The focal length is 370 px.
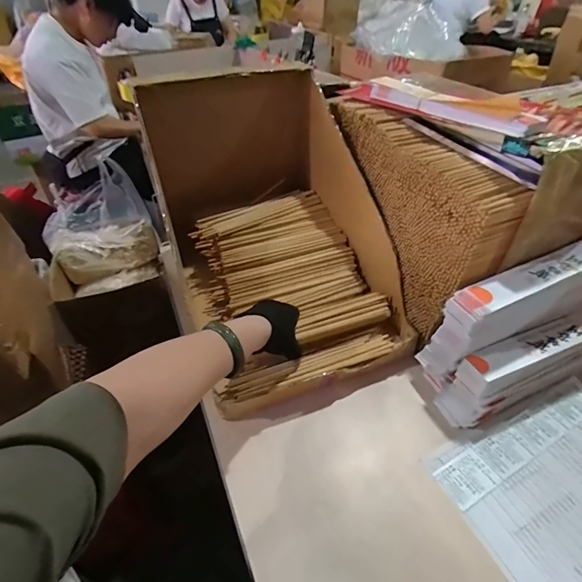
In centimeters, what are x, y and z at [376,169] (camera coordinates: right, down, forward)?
(14.2, -20.2, 61.4)

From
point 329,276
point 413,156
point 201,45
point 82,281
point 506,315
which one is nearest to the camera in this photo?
point 506,315

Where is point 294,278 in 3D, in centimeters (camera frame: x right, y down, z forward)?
(0.6, -2.2, 66.0)

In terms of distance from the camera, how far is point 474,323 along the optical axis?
45.3 centimetres

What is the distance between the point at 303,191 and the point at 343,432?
0.50 m

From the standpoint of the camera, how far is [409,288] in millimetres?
584

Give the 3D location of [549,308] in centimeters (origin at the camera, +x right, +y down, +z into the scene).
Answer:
(35.8, 2.4, 51.1)

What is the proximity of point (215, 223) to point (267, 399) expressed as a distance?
369 millimetres

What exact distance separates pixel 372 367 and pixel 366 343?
4.1 centimetres

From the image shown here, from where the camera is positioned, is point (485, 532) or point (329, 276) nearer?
point (485, 532)

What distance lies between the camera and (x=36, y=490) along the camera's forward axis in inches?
8.46

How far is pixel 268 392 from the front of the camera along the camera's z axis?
504 mm

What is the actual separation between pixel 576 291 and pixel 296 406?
42.4 centimetres

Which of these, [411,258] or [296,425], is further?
[411,258]

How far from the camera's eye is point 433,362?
1.711 feet

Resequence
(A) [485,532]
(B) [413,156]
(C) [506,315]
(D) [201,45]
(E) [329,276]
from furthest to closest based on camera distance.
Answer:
(D) [201,45]
(E) [329,276]
(B) [413,156]
(C) [506,315]
(A) [485,532]

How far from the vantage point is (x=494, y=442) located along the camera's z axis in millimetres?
490

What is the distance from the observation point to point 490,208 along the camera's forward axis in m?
0.44

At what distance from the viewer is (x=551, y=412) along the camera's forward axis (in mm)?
517

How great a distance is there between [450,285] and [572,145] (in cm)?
21.0

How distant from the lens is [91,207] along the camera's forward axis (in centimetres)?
102.7

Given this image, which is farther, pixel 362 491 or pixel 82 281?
pixel 82 281
